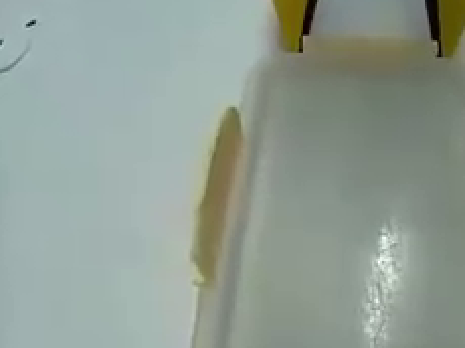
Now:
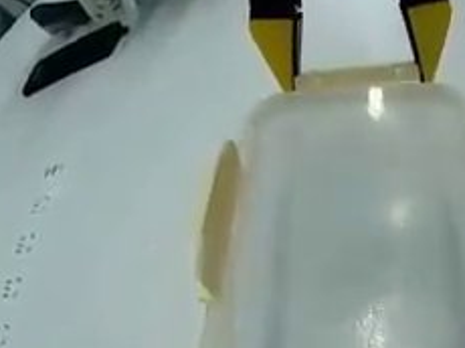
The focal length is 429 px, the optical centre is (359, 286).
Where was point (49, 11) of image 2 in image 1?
out of view
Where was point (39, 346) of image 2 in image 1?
out of view
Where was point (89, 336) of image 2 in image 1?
out of view
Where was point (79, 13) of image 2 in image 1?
out of view
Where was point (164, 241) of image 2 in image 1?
out of view
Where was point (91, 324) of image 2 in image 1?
out of view
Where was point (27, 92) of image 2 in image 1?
out of view
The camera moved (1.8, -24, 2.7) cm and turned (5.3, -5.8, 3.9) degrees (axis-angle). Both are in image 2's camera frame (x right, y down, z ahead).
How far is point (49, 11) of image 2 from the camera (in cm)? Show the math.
In image 1: out of view, so can't triangulate
Depth: about 44.0 cm
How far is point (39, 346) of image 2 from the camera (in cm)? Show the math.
In image 1: out of view, so can't triangulate
Depth: about 24.5 cm
